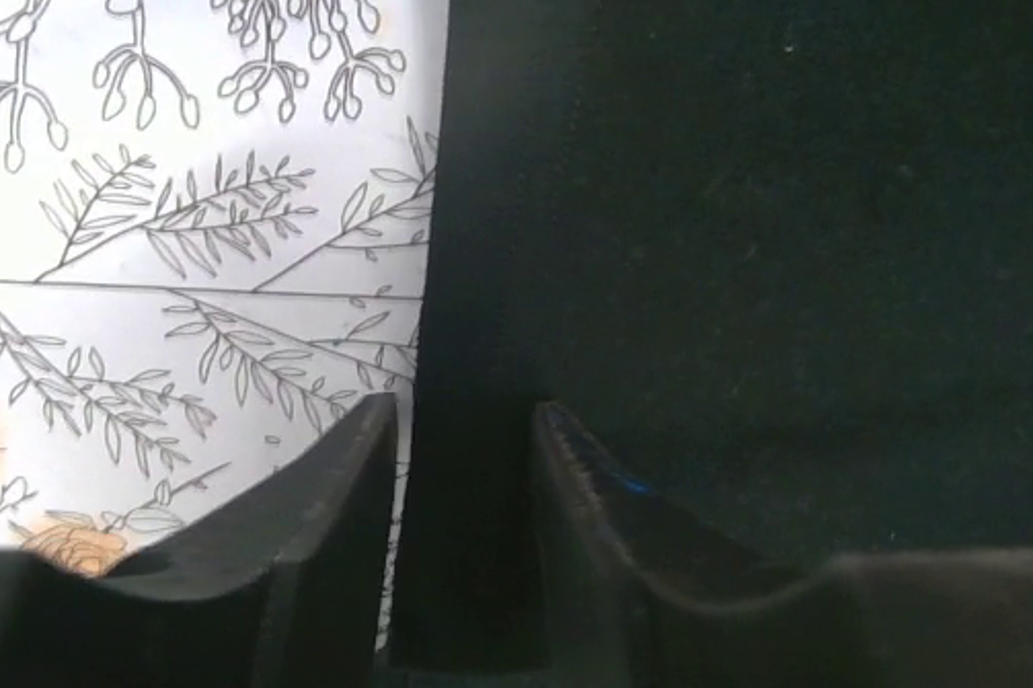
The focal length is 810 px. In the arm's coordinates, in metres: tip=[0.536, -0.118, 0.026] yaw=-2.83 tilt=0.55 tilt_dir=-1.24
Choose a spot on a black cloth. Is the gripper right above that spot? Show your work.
Black cloth: pixel (787, 204)
Where the gripper would land: (460, 417)
Gap right in the picture: about 0.054 m
Gap up in the picture: about 0.040 m
Picture right, in the arm's axes = (cos(yaw), sin(yaw)) = (cos(-2.83), sin(-2.83)) = (-0.952, -0.307)
Picture up, in the arm's axes = (-sin(yaw), cos(yaw)) = (0.307, -0.952)
Move = gap right * picture right + gap up * picture up = 0.054 * (-0.952, -0.307) + 0.040 * (0.307, -0.952) = (-0.039, -0.055) m
Goal = tip + move = (0.536, -0.118) + (-0.039, -0.055) = (0.497, -0.173) m
Distance to move = sqrt((-0.039)^2 + (-0.055)^2) = 0.067 m
Lined up (within 0.02 m)? 0.067 >= 0.02, so no
